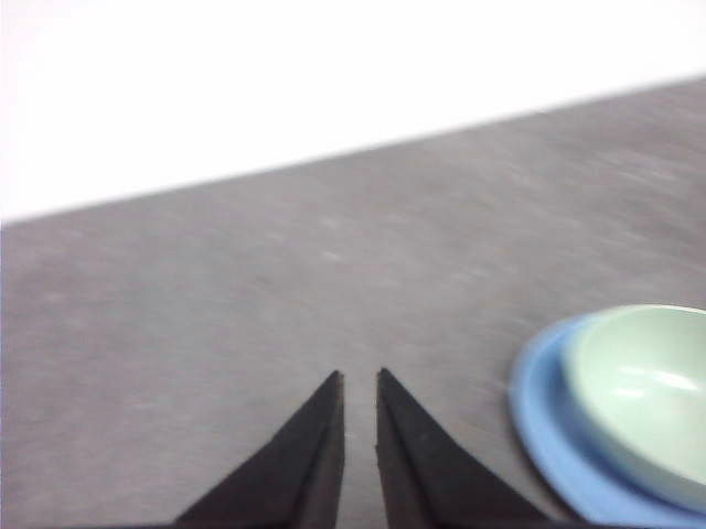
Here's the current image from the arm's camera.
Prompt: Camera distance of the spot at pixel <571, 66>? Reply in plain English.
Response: The image puts the spot at pixel <571, 66> at a depth of 82.8 cm.

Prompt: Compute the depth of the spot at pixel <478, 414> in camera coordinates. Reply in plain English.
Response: The z-distance from the camera to the spot at pixel <478, 414> is 35.4 cm.

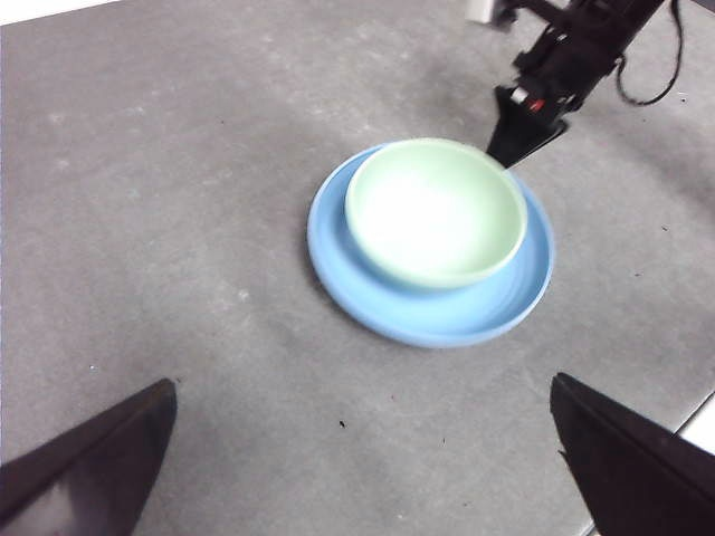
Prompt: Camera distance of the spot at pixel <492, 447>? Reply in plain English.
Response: The image puts the spot at pixel <492, 447> at a depth of 37.0 cm.

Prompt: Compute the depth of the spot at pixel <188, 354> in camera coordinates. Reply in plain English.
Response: The z-distance from the camera to the spot at pixel <188, 354> is 38.9 cm.

